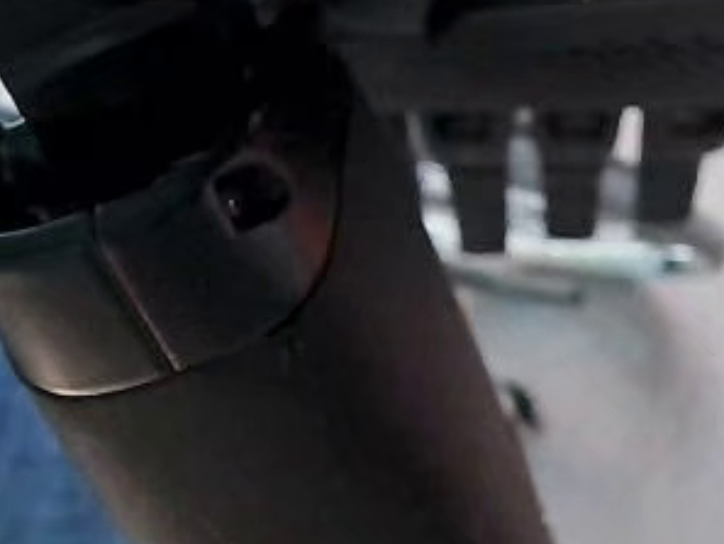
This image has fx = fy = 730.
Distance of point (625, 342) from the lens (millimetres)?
699 mm
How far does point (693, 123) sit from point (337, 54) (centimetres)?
6.1 cm
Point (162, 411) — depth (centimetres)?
6.4 cm
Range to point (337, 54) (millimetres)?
67 mm
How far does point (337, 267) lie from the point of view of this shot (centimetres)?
6.3 cm
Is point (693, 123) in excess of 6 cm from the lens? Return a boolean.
true
